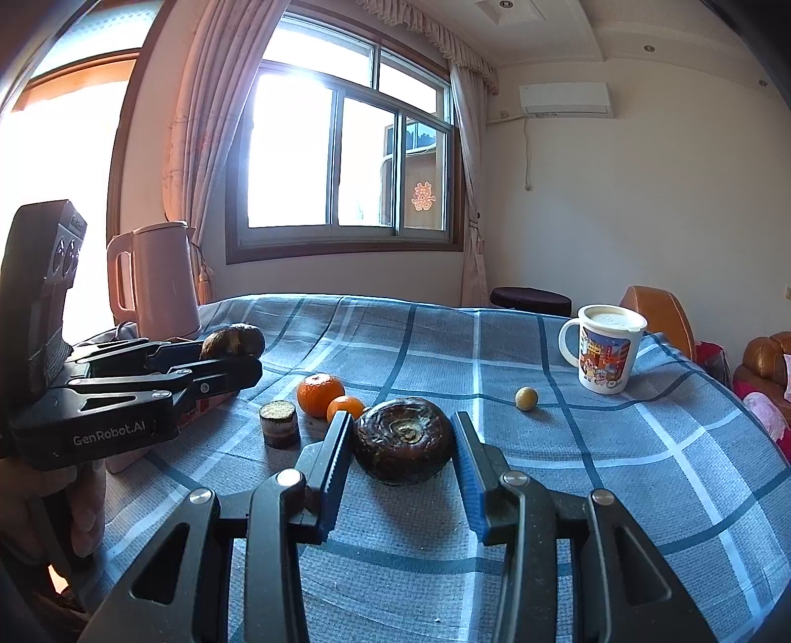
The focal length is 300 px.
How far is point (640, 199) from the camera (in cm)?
153.9
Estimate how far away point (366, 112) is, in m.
1.514
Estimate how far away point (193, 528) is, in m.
0.050
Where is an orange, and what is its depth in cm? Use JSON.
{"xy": [317, 389], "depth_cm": 27.7}
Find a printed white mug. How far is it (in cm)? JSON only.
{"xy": [611, 331], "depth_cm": 29.2}
